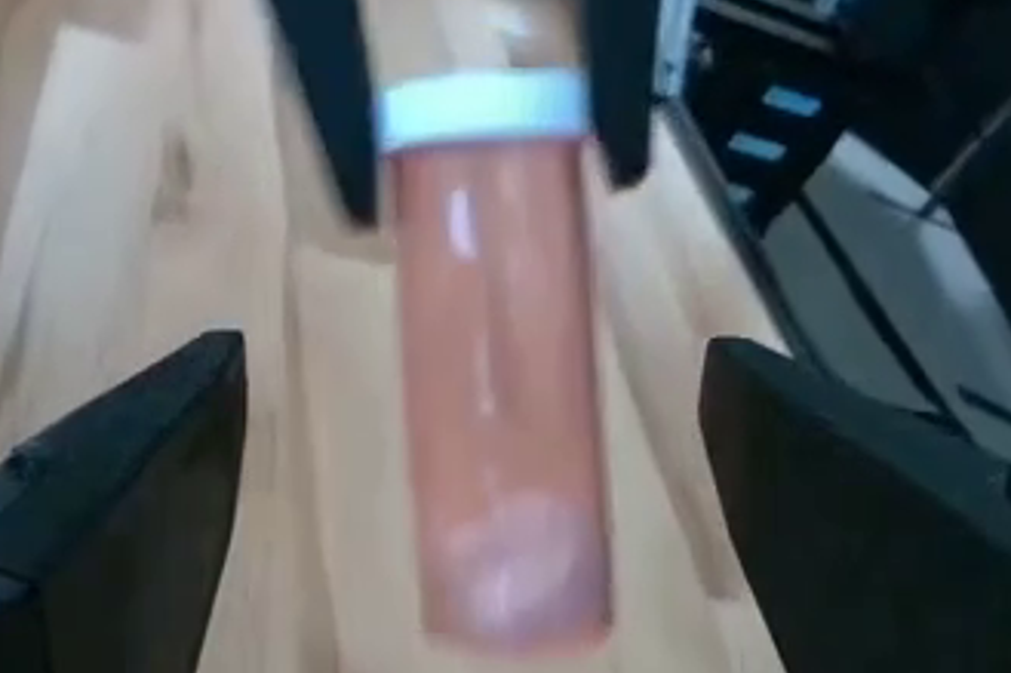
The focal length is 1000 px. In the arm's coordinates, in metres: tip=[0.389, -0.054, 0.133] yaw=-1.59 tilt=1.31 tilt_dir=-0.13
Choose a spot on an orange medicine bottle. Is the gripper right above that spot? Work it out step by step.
Orange medicine bottle: pixel (480, 127)
Spot straight below the gripper: (493, 386)
Gap right in the picture ≈ -0.010 m
Gap up in the picture ≈ 0.015 m
Picture right, in the arm's axes = (cos(yaw), sin(yaw)) = (cos(-1.59), sin(-1.59)) = (-0.019, -1.000)
Picture up, in the arm's axes = (-sin(yaw), cos(yaw)) = (1.000, -0.019)
Move = gap right × picture right + gap up × picture up = -0.010 × (-0.019, -1.000) + 0.015 × (1.000, -0.019) = (0.015, 0.010) m
Goal = tip + move = (0.389, -0.054) + (0.015, 0.010) = (0.404, -0.044) m
Length of the move = √(0.015² + 0.010²) = 0.018 m
Lined up (within 0.02 m)? 0.018 < 0.02, so yes
